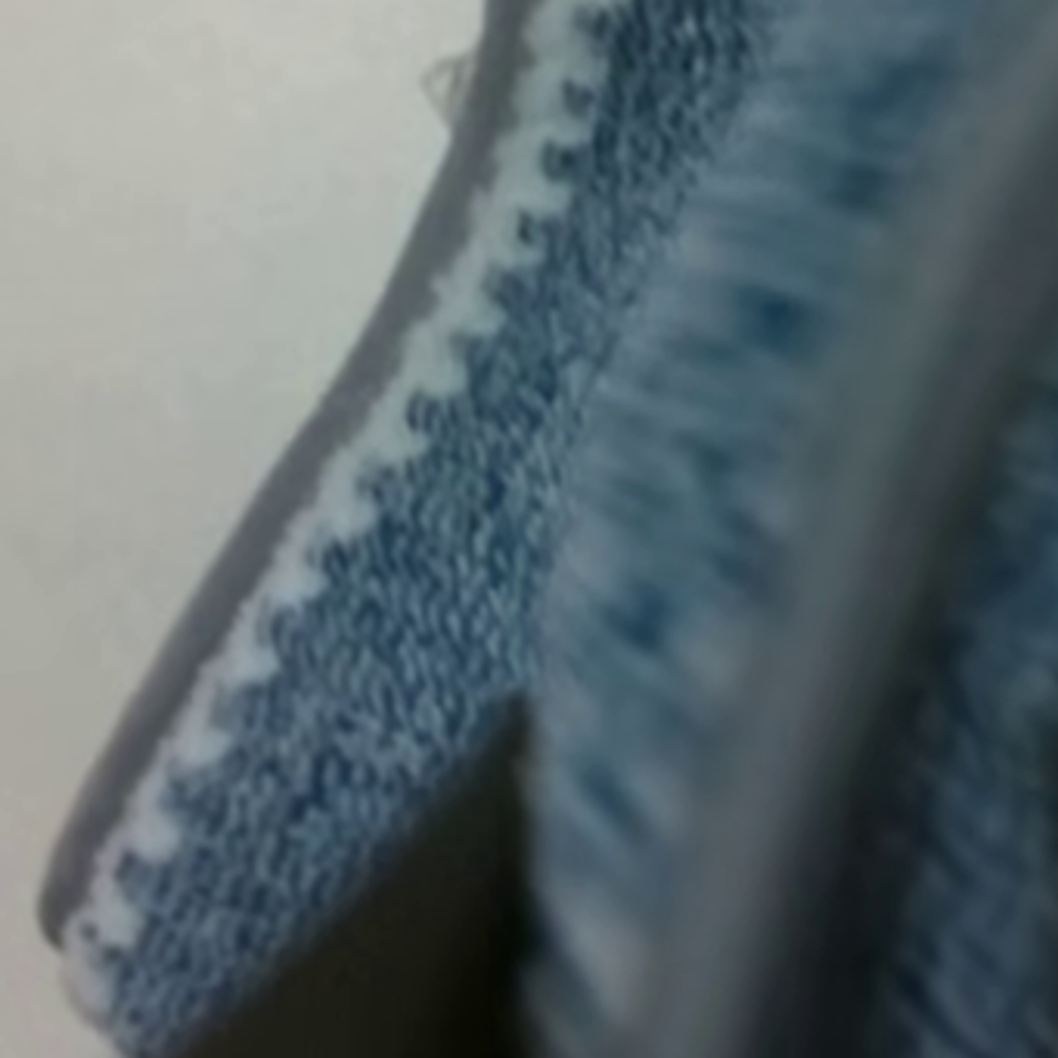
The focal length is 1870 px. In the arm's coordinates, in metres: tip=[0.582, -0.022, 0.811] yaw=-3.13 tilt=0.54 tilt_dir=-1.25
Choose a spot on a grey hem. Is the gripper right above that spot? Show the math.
Grey hem: at (339, 439)
Where the gripper would land: (959, 729)
Offset right in the image: about -0.058 m
Offset up in the image: about 0.031 m
Image right, in the arm's axes = (cos(yaw), sin(yaw)) = (cos(-3.13), sin(-3.13)) = (-1.000, -0.012)
Image up, in the arm's axes = (-sin(yaw), cos(yaw)) = (0.012, -1.000)
Move = offset right * image right + offset up * image up = -0.058 * (-1.000, -0.012) + 0.031 * (0.012, -1.000) = (0.058, -0.030) m
Goal = tip + move = (0.582, -0.022) + (0.058, -0.030) = (0.640, -0.052) m
Distance to move = sqrt(0.058^2 + (-0.030)^2) = 0.065 m
Lined up (within 0.02 m)? 0.065 >= 0.02, so no
